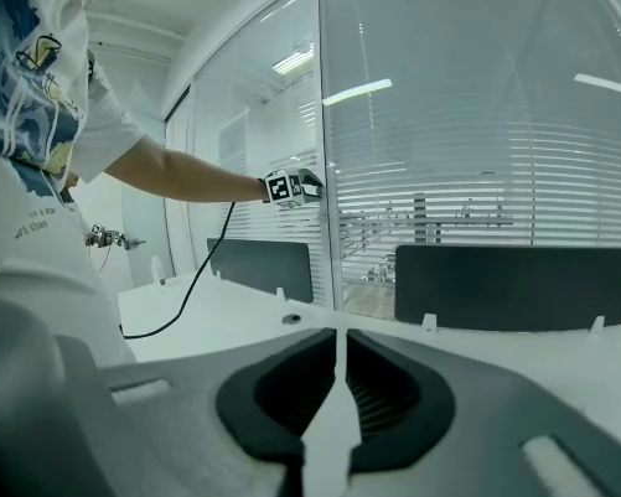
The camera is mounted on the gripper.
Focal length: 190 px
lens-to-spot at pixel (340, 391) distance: 333 mm
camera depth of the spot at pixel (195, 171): 353 mm
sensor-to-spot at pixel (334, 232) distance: 631 mm
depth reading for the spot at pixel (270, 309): 718 mm
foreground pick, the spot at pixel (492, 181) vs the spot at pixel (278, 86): the spot at pixel (492, 181)
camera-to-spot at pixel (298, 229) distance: 719 mm
